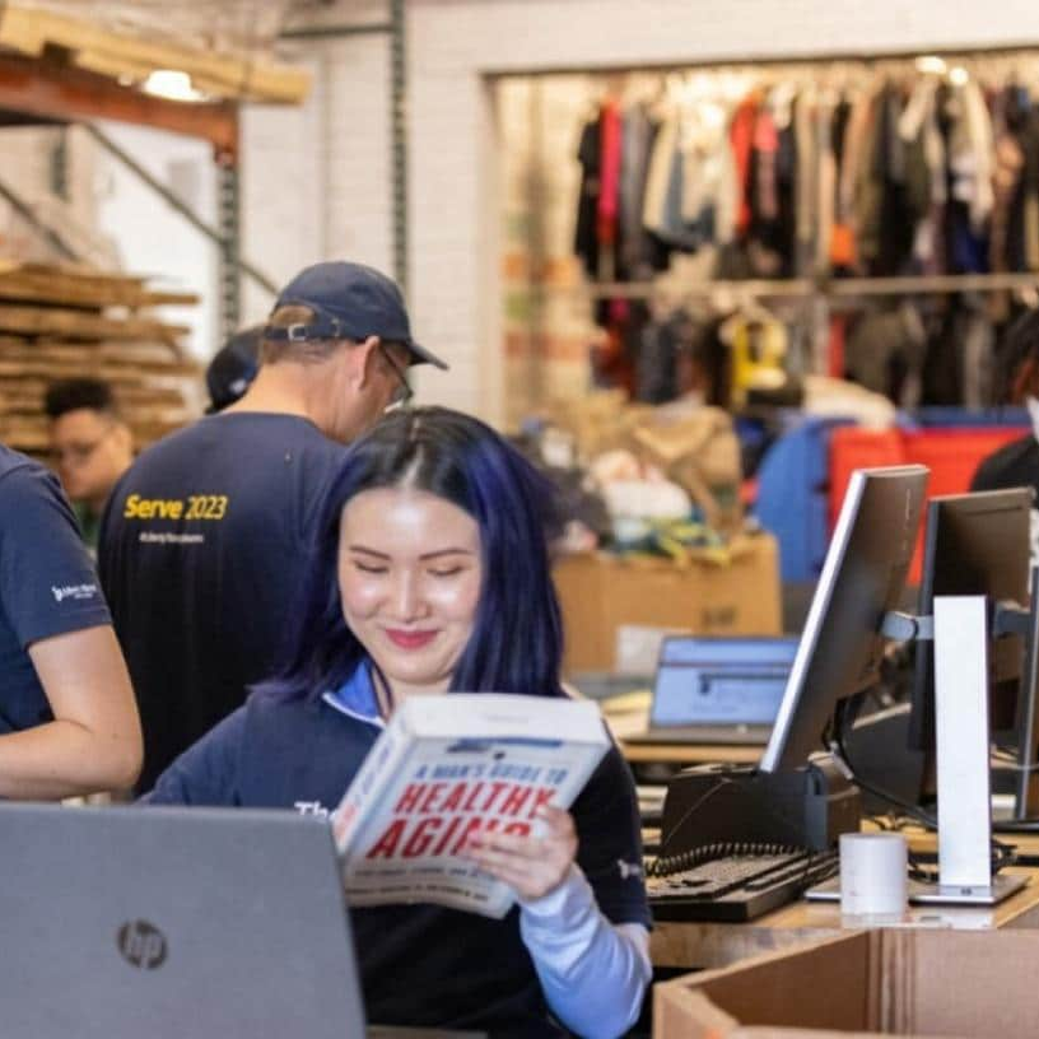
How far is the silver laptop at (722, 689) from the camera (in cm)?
569.5
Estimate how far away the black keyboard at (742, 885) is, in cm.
344.2
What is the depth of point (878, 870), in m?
3.324
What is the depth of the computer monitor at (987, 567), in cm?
378.1
